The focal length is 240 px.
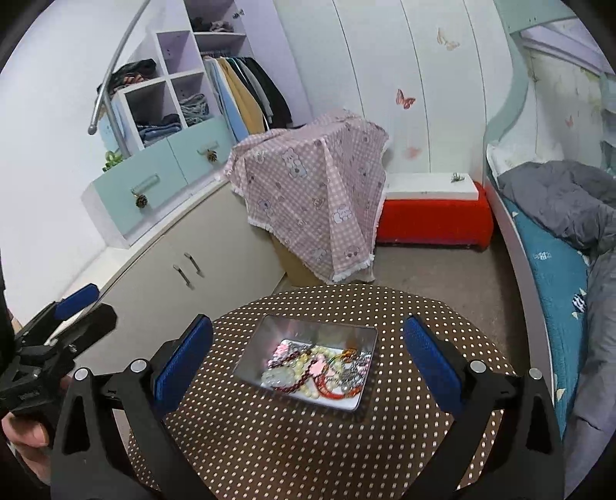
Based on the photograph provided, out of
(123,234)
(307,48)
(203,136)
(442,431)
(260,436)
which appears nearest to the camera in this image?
(442,431)

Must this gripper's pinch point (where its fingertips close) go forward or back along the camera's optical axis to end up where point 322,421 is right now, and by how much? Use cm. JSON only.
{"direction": "forward", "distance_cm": 9.2}

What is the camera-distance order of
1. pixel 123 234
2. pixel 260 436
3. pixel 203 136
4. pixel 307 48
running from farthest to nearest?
pixel 307 48 > pixel 203 136 > pixel 123 234 > pixel 260 436

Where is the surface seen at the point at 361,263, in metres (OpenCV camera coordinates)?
(0.226, 0.051, 0.974)

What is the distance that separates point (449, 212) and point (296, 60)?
1329mm

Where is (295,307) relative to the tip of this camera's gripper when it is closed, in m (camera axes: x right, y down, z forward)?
(-0.019, 0.054, 0.248)

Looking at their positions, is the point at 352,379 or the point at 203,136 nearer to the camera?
the point at 352,379

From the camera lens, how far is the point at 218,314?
992 millimetres

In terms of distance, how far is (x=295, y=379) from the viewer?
0.891 feet

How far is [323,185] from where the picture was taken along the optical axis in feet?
2.961

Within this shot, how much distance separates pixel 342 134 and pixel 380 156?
1.257 ft

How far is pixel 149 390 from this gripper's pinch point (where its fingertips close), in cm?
9.1

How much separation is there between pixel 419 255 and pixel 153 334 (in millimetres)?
1416

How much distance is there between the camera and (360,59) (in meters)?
1.054

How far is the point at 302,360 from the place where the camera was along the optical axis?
0.291 metres

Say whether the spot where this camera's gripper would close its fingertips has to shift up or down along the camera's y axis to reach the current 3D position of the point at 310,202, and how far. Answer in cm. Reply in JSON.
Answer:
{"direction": "up", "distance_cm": 24.1}

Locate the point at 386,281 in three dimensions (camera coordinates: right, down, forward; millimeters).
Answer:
(443, 166, 1266)

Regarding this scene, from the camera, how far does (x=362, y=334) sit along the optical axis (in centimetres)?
24.7

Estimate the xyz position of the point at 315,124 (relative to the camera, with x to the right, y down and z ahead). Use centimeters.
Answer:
(4.9, -71.2, 120.0)

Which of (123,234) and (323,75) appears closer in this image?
(123,234)

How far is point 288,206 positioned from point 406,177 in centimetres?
82.3

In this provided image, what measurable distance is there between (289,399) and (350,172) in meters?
0.910

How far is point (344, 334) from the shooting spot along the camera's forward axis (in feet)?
0.847

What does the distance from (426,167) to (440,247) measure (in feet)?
1.721

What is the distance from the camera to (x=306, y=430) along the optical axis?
0.711ft

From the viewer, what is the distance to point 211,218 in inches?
36.97

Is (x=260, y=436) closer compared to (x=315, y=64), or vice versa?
(x=260, y=436)
